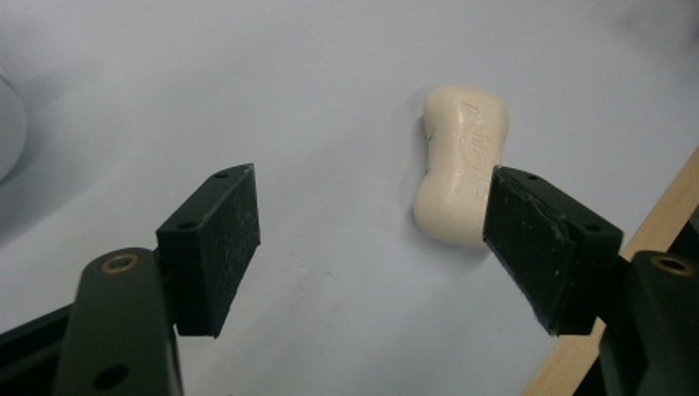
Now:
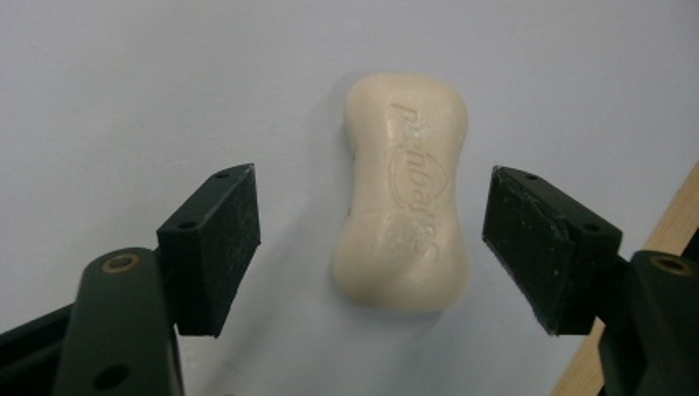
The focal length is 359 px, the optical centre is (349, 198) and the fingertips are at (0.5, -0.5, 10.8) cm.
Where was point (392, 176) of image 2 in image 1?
[462, 146]
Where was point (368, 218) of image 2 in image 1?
[444, 172]
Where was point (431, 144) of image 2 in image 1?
[487, 129]
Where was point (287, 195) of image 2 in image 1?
[378, 162]
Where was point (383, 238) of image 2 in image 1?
[455, 183]
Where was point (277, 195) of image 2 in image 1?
[371, 161]
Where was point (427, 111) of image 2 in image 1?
[485, 109]
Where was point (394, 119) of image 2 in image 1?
[463, 111]
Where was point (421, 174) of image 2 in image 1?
[481, 147]
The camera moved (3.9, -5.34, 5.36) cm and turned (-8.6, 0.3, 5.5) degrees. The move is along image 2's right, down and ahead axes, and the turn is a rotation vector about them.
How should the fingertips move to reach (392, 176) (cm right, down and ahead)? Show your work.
Match in image 1: (462, 146)
Lens distortion: small
Without the rotation = (462, 146) rotated by (8.6, -0.3, -5.5) degrees = (456, 78)
Shift in y = 78 - 176 = -98 px
Pixels from centre = 78 - 198 = -120 px
Depth = (focal length · move down - pixels from centre · move ahead) / shift = (359 · (-5.34) - (-120) · 5.36) / (-98) = (-1917.06 - (-643.2)) / (-98) = -1273.86 / (-98) = 13.0 cm
Right of the camera = (x - centre x) · depth / focal length = (392 - 349) · 13.0 / 359 = 1.6 cm
Down from the camera = (y - centre y) · depth / focal length = (176 - 198) · 13.0 / 359 = -0.8 cm
From the fingertips = (right, down, depth) - fingertips = (1.6, -0.8, 13.0) - (0.5, -0.5, 10.8) = (1.1, -0.3, 2.2) cm
Between the fingers? no
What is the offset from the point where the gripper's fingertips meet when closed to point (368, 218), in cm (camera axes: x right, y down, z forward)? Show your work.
Match in image 1: (444, 172)
Lens distortion: small
Without the rotation = (444, 172) rotated by (8.6, -0.3, -5.5) degrees = (439, 108)
Shift in y = 108 - 218 = -110 px
Pixels from centre = 108 - 198 = -90 px
Depth = (focal length · move down - pixels from centre · move ahead) / shift = (359 · (-5.34) - (-90) · 5.36) / (-110) = (-1917.06 - (-482.4)) / (-110) = -1434.66 / (-110) = 13.0 cm
Right of the camera = (x - centre x) · depth / focal length = (368 - 349) · 13.0 / 359 = 0.7 cm
Down from the camera = (y - centre y) · depth / focal length = (218 - 198) · 13.0 / 359 = 0.7 cm
From the fingertips = (right, down, depth) - fingertips = (0.7, 0.7, 13.0) - (0.5, -0.5, 10.8) = (0.2, 1.2, 2.2) cm
Between the fingers? no
